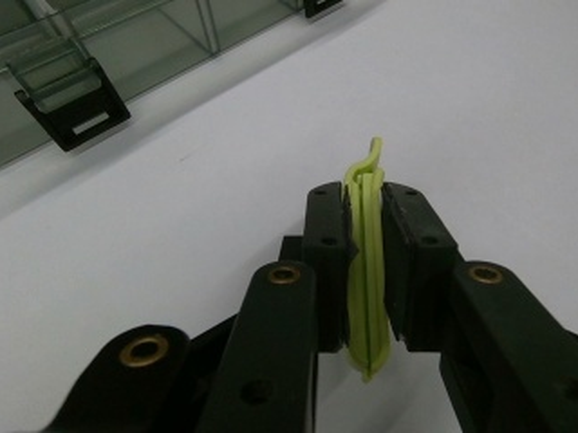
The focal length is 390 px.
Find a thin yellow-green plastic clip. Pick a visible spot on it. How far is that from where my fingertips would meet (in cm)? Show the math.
Where the fingertips would meet: at (369, 242), depth ≈ 11.4 cm
Thin yellow-green plastic clip: at (365, 262), depth ≈ 9.4 cm
Ahead = object depth - fingertip depth = 9.4 - 11.4 = -2.0 cm
Right of the fingertips ≈ -0.3 cm
Down from the fingertips ≈ 0.3 cm
Distance = √(ahead² + right² + down²) = √((-2.0)² + (-0.3)² + 0.3²) = 2.0 cm
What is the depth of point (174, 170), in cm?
14.2
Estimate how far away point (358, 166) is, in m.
0.104
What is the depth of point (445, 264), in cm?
7.8
